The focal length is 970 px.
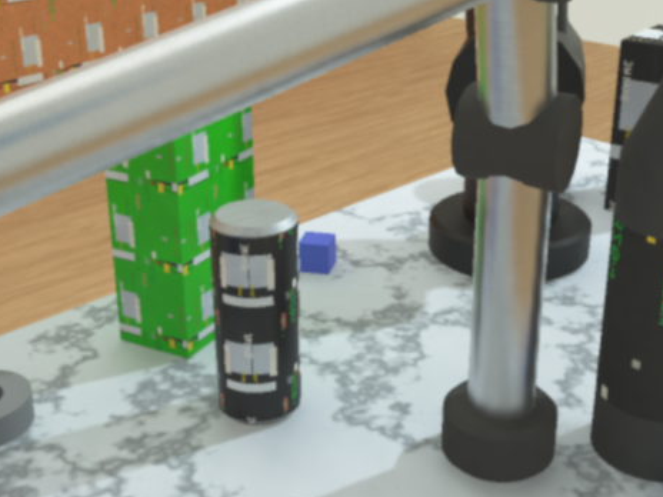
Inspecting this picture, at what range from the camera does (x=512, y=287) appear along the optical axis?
0.524m

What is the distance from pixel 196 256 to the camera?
0.678 m

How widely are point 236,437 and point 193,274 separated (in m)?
0.126

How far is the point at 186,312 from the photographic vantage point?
681 mm

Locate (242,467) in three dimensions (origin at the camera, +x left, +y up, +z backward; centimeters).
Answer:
(5.2, -12.8, -58.1)

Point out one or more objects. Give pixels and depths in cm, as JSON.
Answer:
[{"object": "box", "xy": [175, 232], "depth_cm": 65.9}, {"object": "can", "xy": [256, 310], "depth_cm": 58.4}, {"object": "block", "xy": [316, 253], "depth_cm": 81.5}]

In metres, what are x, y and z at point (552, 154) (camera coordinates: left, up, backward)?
(-0.110, 0.046, -0.477)

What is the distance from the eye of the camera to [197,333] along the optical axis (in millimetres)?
699

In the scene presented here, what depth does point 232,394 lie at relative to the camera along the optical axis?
61.2 cm

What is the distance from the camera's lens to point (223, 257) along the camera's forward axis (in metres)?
0.576

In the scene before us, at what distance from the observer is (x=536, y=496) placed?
21.68 inches

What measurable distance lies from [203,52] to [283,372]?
27.7 centimetres

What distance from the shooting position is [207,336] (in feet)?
2.333
